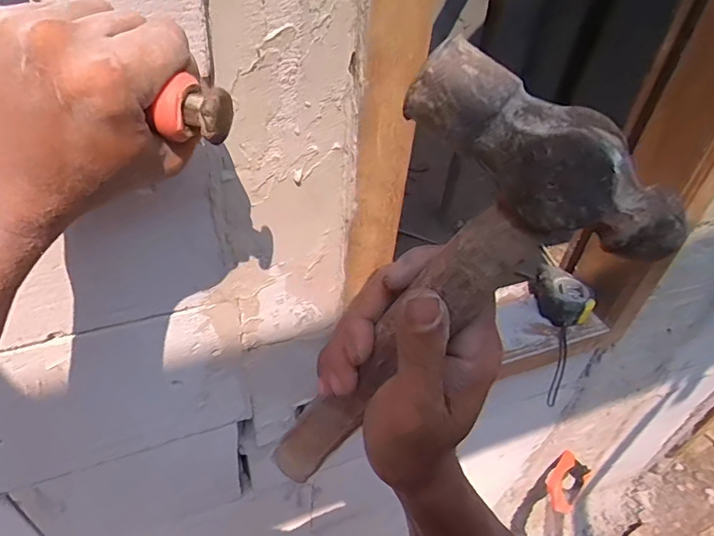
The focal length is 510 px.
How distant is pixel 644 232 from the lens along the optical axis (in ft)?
0.555

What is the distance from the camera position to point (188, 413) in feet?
1.784

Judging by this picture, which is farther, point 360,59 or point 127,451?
point 127,451

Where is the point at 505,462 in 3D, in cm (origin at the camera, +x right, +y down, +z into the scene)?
(30.8, 40.2, 104.5)

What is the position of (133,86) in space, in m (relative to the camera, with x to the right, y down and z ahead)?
(-0.092, -0.075, 0.208)

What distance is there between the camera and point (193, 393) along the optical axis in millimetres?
522

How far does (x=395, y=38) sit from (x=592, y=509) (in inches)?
60.05

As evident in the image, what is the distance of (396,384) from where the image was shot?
0.230 metres

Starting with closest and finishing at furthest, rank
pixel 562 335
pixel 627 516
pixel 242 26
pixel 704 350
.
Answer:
pixel 242 26, pixel 562 335, pixel 704 350, pixel 627 516

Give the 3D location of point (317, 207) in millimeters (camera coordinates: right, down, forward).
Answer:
(-34, -51, 425)

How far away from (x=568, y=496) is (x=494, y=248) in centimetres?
114.6

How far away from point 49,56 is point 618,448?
136.8cm

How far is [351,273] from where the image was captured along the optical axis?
46.1cm

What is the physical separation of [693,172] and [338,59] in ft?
1.479

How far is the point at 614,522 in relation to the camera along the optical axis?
1418 mm

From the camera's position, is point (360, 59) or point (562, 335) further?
point (562, 335)

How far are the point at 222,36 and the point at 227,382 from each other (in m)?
0.341

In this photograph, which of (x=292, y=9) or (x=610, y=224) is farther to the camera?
(x=292, y=9)

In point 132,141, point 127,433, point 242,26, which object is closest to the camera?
point 132,141

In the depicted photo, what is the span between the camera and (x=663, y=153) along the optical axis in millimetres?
548

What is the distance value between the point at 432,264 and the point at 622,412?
40.77 inches

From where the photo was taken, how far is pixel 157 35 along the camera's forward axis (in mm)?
221

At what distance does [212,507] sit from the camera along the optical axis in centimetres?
71.7
